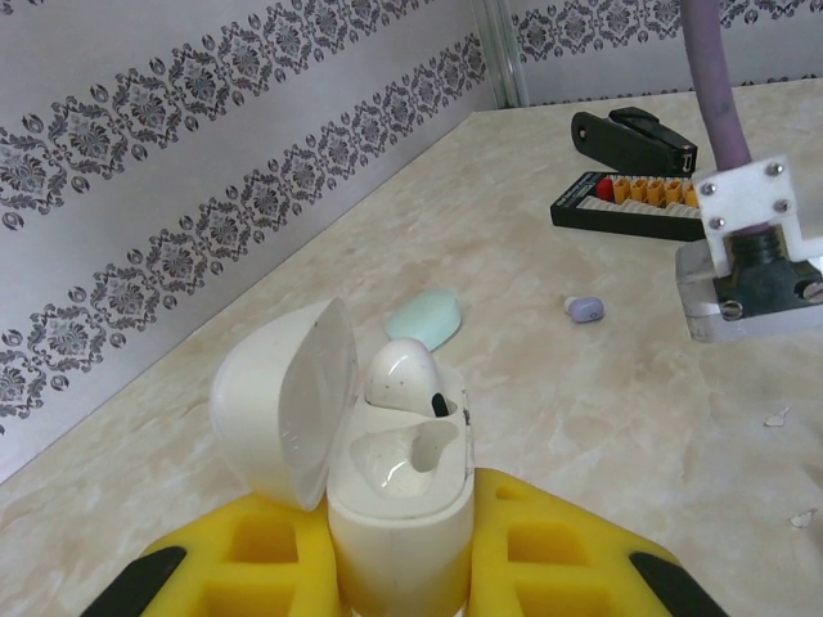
Question: Estimate the earbud at (404, 382)'s real width, not how big it looks in the image.
Answer: 1.2 centimetres

Question: Please tell me the depth of the charging case as seen from the camera.
[a] 13.1 centimetres
[b] 6.8 centimetres
Answer: b

Question: I'm wondering how far the earbud at (404, 382) is from the charging case at (298, 433).
Answer: 2.3 centimetres

